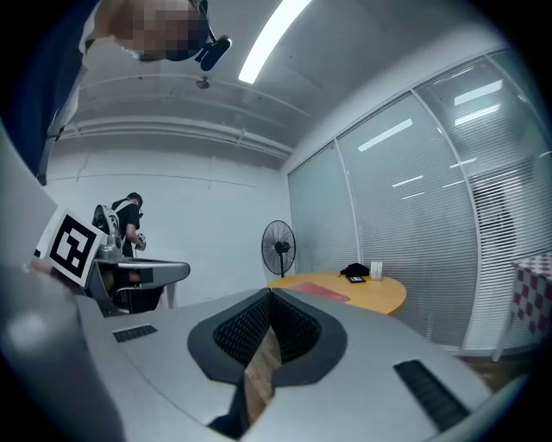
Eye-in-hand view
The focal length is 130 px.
Prompt: Any table in view? Return JSON.
Response: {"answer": true}

